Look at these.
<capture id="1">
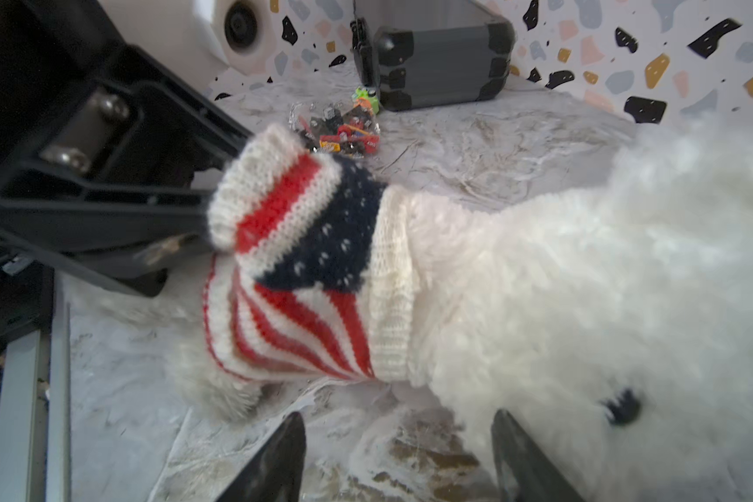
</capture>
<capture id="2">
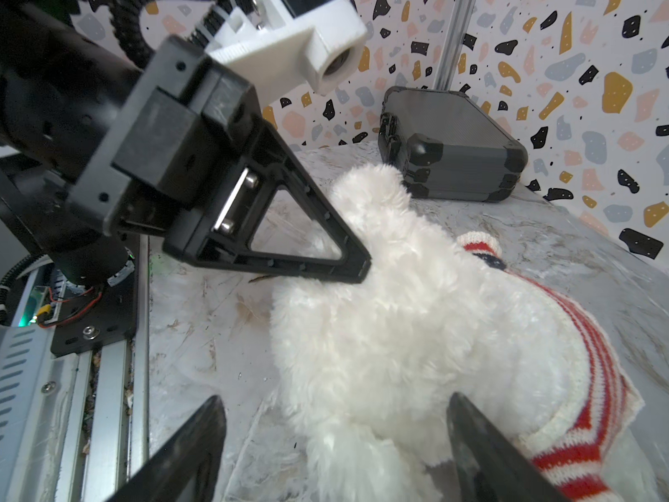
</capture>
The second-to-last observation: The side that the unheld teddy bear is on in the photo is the right.
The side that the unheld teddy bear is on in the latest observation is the right.
